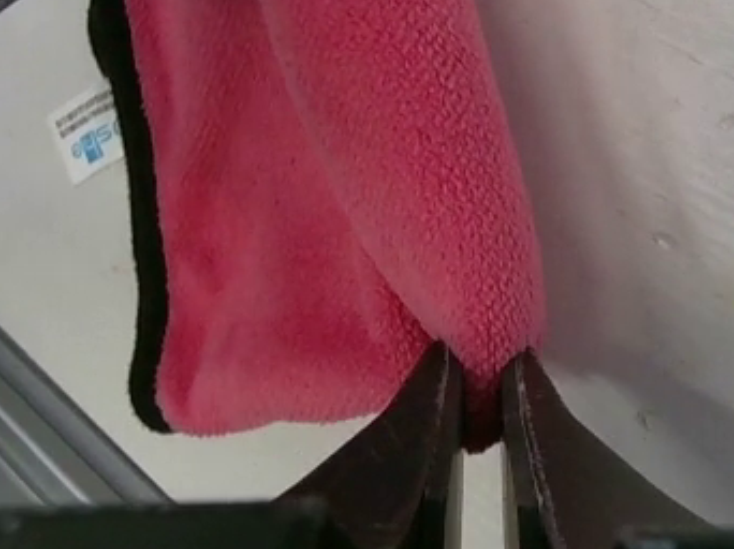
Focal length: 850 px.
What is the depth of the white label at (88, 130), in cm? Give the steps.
Actual size ≈ 2.2 cm
Edge pixels: (76, 99), (102, 168)
Size in the image = √((102 - 76)² + (168 - 99)²) = 74 px
Distance = focal length × actual size / size in the image = 850 × 2.2 / 74 = 25.3 cm
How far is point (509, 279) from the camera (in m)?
0.142
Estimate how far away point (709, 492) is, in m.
0.162
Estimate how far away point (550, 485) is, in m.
0.089
